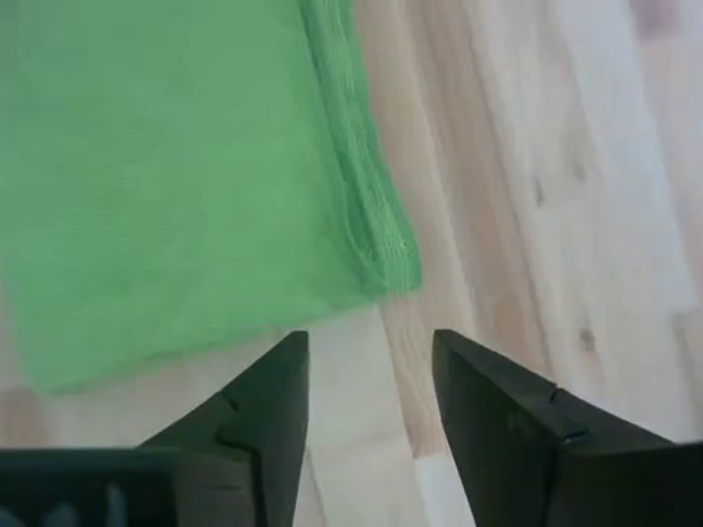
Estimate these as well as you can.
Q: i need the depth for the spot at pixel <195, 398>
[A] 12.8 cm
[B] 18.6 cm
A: [B] 18.6 cm
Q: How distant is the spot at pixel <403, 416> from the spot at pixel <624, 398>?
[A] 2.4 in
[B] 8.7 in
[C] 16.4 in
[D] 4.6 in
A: [D] 4.6 in
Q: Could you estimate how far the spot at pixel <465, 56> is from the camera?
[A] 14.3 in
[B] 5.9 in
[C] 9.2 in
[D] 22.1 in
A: [C] 9.2 in
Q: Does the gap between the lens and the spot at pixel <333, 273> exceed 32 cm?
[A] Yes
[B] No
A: [B] No
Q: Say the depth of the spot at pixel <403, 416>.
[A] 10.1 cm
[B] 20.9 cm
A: [B] 20.9 cm
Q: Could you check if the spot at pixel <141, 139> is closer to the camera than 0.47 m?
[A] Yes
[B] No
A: [A] Yes
